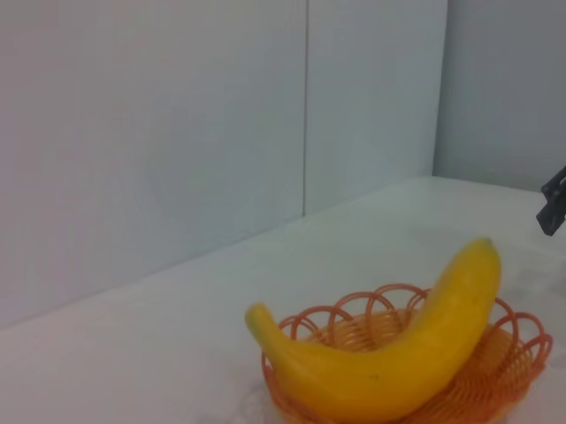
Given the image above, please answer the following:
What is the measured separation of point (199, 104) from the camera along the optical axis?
510 mm

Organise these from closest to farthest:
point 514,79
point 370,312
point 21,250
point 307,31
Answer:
point 370,312 < point 21,250 < point 307,31 < point 514,79

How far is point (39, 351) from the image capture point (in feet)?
1.264

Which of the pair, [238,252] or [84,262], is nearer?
[84,262]

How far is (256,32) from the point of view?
54.8 centimetres

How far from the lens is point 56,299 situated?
441mm

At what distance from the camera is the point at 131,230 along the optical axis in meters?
0.481

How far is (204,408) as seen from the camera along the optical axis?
1.063 feet

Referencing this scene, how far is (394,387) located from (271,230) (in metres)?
0.368

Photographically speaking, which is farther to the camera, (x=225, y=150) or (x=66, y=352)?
(x=225, y=150)

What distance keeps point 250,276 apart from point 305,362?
0.811ft

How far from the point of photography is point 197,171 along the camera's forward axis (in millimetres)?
526

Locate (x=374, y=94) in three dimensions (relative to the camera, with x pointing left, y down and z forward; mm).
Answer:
(-135, -167, 746)

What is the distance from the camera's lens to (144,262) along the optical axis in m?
0.501

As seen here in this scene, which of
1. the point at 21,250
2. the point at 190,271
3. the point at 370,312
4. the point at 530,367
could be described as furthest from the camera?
the point at 190,271

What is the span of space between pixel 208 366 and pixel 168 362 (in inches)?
1.11

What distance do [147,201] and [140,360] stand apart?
6.37 inches

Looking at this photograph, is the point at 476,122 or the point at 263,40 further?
the point at 476,122

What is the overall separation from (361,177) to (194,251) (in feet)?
1.027

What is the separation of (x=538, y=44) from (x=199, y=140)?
569 millimetres

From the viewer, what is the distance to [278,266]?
0.533 meters

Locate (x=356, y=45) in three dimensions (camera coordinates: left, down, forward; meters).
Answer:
(-0.101, -0.216, 0.689)

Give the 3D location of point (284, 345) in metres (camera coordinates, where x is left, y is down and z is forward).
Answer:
(-0.004, 0.065, 0.266)
